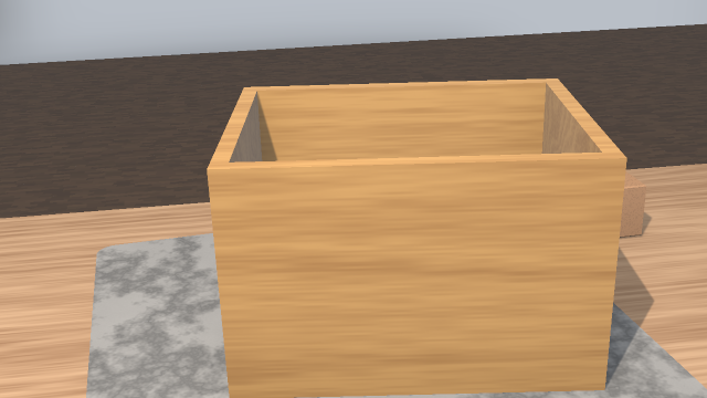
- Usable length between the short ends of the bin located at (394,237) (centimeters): 16
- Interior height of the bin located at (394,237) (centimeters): 10
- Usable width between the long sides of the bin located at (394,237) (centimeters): 11
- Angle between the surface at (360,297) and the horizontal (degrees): 90
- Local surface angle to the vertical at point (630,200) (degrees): 0
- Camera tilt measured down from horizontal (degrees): 22
